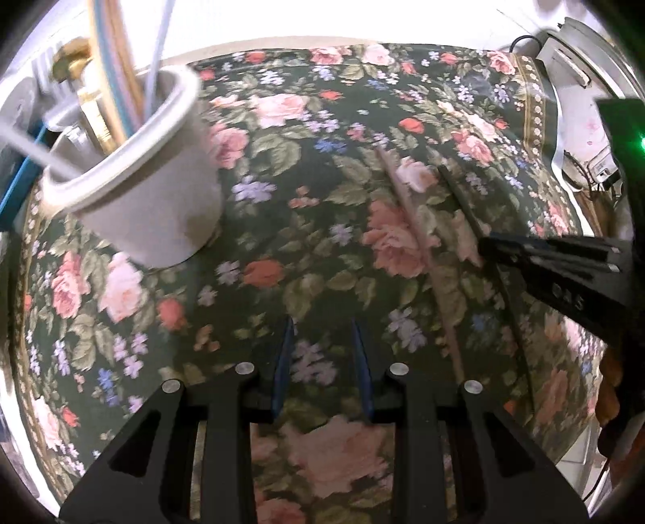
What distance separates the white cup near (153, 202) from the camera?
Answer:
8.7 centimetres or so.
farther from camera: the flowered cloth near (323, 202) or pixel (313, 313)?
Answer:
the flowered cloth near (323, 202)
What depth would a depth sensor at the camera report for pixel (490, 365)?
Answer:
Depth: 13.8 centimetres.
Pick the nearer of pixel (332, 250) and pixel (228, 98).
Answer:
Going with pixel (332, 250).
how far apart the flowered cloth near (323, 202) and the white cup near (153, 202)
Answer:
Estimated: 10.9 centimetres.
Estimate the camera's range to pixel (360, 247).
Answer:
15.8 centimetres from the camera.
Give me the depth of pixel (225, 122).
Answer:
18.6 centimetres, roughly.
